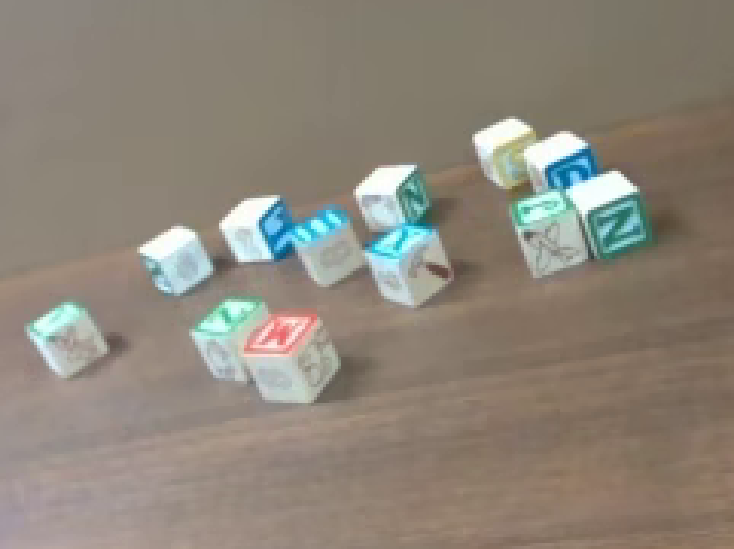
Q1. What's the distance to the pale wooden cube at (290, 355) from the camera position in centimeters? Tell me briefly.
A1. The depth is 45 cm.

Q2. What does the pale wooden cube at (290, 355) measure across in centimeters? Tell me briefly.
A2. Around 4 cm, I'd say.

